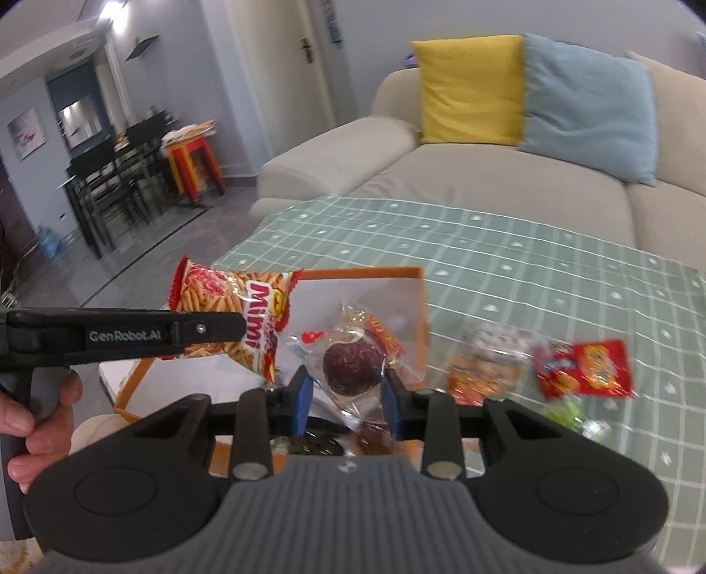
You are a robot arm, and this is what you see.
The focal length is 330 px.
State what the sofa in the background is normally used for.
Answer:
Sitting and relaxing on.
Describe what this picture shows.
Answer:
A gripper holds a clear-wrapped dark item over an open box of packets on a checked cloth, while a hand-held gripper on the left is next to a snack packet, with a sofa and cushions behind.
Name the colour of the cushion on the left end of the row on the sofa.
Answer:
The cushion is yellow.
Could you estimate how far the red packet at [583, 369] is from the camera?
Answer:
0.288 meters
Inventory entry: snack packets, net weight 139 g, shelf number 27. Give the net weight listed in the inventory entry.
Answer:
The listed net weight is 139 g.
